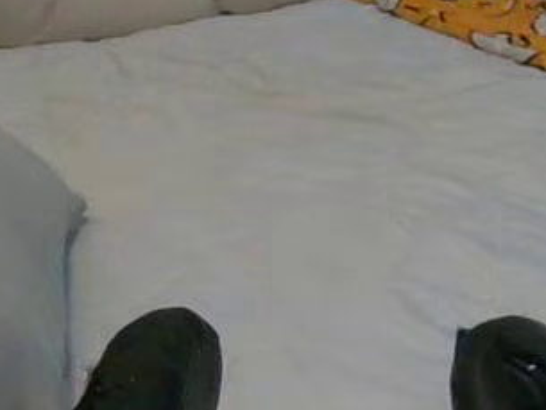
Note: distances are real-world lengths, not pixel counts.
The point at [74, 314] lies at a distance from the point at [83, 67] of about 62.6 cm.
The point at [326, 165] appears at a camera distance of 68.9 cm.
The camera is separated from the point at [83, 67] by 103.4 cm.
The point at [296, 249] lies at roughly 54.7 cm from the camera.
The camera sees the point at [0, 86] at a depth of 97.2 cm.
